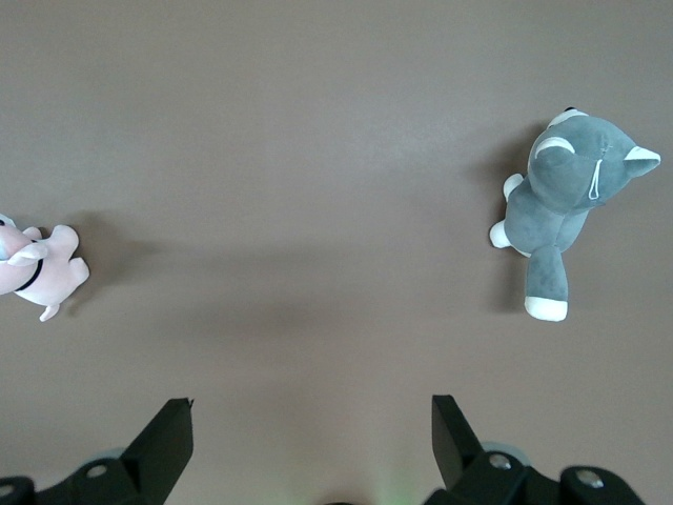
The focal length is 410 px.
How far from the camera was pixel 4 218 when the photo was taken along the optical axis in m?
0.53

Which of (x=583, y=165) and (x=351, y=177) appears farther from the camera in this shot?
(x=351, y=177)

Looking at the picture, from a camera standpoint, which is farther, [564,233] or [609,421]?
[609,421]

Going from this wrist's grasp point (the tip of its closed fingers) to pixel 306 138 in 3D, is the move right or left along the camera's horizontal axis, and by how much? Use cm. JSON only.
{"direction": "left", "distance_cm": 3.7}

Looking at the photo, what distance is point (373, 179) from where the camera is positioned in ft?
2.00

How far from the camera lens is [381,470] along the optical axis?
0.69 m

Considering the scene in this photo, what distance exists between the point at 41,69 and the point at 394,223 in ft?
1.87

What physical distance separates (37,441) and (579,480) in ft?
2.89

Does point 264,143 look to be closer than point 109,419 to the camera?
Yes

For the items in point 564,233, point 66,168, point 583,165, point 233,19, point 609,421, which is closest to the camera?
point 583,165

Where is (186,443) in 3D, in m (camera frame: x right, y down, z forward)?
(-0.056, 0.069, 0.148)

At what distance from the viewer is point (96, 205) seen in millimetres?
626

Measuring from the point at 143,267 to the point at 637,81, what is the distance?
2.585 feet

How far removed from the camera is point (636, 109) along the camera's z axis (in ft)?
1.92

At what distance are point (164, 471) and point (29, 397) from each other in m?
0.75

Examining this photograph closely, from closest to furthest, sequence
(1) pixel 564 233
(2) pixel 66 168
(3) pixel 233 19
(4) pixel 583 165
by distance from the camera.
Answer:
(4) pixel 583 165 → (1) pixel 564 233 → (3) pixel 233 19 → (2) pixel 66 168

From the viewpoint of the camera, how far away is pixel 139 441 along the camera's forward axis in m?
0.12

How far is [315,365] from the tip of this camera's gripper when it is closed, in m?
0.52

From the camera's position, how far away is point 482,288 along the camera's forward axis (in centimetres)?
63.6

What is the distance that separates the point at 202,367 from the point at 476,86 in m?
0.61

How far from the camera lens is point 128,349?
26.22 inches

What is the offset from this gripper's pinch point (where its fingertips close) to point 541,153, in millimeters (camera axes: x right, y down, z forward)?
(242, -176, 299)

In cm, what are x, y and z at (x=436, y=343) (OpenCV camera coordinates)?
(15.7, 14.3, 65.3)

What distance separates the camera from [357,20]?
1.881ft

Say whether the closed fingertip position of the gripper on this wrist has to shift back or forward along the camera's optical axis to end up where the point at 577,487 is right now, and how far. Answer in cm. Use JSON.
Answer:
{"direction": "back", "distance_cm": 7.2}

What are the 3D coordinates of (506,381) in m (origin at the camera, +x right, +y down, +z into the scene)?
(0.273, 0.208, 0.662)

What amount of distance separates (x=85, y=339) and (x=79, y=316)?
0.04 m
